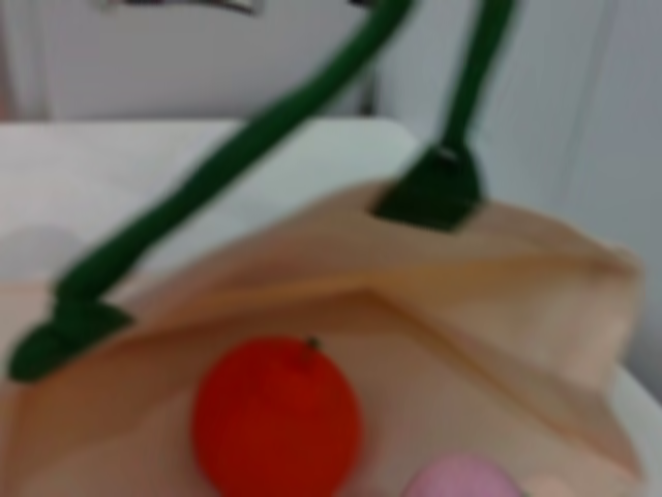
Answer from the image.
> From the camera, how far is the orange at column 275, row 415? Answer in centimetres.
29 cm
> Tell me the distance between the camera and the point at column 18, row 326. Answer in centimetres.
41 cm
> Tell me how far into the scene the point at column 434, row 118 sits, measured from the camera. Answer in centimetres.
68 cm
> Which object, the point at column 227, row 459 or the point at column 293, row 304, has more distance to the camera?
the point at column 293, row 304
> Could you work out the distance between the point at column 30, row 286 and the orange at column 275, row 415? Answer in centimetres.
24 cm
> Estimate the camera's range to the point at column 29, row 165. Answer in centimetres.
60 cm
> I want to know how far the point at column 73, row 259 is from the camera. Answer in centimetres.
48 cm
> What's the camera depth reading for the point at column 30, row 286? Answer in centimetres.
44 cm
